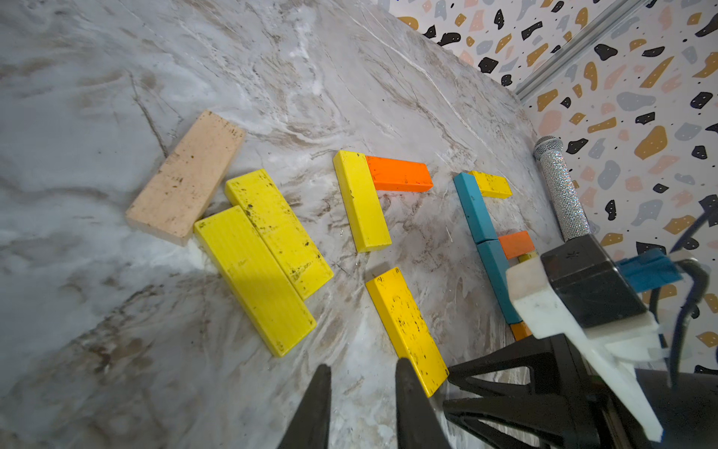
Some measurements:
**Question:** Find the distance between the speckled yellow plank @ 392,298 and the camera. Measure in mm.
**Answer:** 198 mm

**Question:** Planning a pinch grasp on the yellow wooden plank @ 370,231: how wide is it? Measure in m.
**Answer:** 0.031 m

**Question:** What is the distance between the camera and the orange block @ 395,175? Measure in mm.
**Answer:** 257 mm

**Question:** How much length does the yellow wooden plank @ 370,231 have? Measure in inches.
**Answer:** 3.5 in

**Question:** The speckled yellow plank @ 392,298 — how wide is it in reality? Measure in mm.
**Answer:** 32 mm

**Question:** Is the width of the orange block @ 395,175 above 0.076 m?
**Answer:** No

